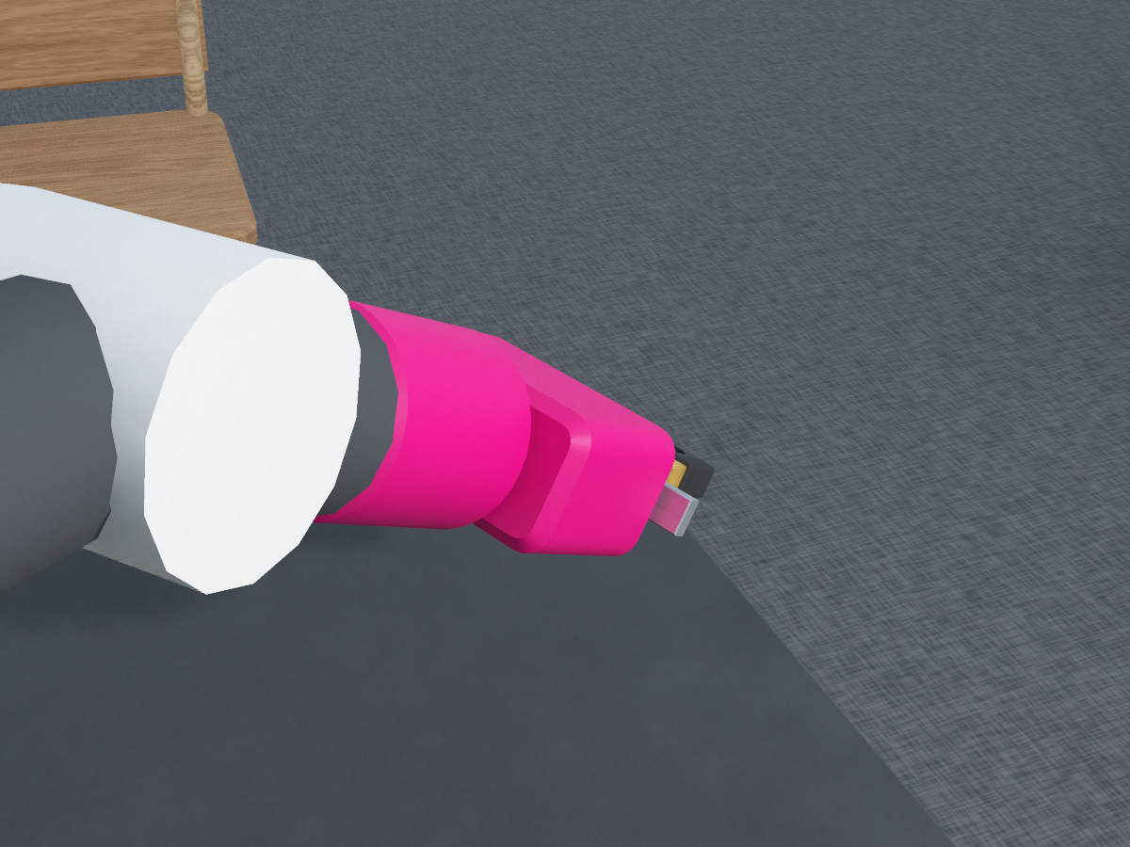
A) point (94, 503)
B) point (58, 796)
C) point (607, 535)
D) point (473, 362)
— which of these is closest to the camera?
point (94, 503)

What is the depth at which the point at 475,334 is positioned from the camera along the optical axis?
0.488 metres

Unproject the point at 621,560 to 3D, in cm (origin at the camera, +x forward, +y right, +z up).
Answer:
(75.9, 2.6, -6.3)

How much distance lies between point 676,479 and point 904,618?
4.849 ft

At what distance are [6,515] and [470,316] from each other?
2.372 m

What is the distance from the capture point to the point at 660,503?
534 mm

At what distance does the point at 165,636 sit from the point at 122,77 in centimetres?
156.6

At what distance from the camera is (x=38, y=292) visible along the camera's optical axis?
34.5 cm

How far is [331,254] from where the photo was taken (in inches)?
112.84

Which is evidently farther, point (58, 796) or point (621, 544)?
point (58, 796)

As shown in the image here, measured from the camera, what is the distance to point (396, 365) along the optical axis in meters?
0.434

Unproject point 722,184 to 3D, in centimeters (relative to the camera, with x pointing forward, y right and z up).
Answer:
(314.3, 30.2, 45.6)

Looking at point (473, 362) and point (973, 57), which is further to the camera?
point (973, 57)

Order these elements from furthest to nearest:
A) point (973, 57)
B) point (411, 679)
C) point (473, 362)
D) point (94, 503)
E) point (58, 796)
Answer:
point (973, 57) → point (411, 679) → point (58, 796) → point (473, 362) → point (94, 503)

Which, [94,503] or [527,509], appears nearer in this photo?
[94,503]

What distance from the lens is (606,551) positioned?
522mm

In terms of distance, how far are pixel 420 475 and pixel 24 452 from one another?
0.148 m

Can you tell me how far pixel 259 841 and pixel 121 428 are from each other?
312mm

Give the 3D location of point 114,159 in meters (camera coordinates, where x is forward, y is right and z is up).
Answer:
(2.034, -0.558, 0.327)

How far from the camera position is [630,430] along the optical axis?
50.6 centimetres

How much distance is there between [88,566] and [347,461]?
0.373 metres

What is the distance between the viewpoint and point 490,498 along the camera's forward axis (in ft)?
1.579

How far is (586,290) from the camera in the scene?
275.7 cm
